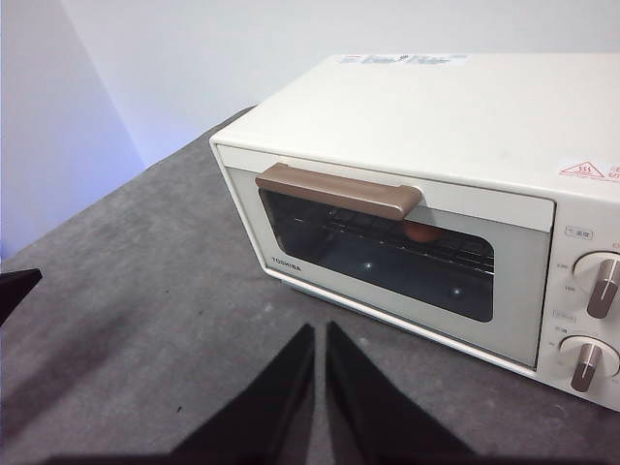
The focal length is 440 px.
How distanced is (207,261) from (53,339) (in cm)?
20.7

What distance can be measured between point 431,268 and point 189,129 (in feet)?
3.378

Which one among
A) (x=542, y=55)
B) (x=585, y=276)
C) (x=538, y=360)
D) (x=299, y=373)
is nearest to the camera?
(x=299, y=373)

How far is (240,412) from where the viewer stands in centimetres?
7.7

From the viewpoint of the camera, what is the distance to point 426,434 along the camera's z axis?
0.229 feet

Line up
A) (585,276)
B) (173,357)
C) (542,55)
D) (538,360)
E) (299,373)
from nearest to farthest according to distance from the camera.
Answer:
1. (299,373)
2. (585,276)
3. (538,360)
4. (542,55)
5. (173,357)

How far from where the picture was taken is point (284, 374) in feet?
0.296

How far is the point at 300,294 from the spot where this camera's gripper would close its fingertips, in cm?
39.5

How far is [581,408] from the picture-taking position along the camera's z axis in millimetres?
344

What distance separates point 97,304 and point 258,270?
0.220 metres

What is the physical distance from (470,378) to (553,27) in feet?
1.616

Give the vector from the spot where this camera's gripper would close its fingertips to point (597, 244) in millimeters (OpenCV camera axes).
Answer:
(154, -22, 120)

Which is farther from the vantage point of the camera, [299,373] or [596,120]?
[596,120]

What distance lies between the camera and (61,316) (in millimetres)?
575

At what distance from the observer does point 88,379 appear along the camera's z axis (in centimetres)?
47.9

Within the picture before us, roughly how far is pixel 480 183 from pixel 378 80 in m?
0.207

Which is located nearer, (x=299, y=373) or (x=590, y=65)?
(x=299, y=373)

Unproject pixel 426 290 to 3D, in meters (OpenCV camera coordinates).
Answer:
(0.091, 0.049, 0.364)

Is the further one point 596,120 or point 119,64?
point 119,64

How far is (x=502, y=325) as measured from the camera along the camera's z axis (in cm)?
33.2

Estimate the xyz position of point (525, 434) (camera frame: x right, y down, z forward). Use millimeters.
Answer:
(160, 157, 338)

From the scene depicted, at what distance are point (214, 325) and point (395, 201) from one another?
0.999ft

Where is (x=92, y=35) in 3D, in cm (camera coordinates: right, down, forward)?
(-59.9, -52.1, 116.6)

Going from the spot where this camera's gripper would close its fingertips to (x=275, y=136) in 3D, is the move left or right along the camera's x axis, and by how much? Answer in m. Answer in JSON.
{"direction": "left", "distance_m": 0.038}

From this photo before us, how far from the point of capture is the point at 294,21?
32.69 inches

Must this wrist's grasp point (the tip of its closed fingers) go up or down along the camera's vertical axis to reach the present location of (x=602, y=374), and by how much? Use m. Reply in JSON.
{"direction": "down", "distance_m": 0.067}

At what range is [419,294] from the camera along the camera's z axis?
1.223 ft
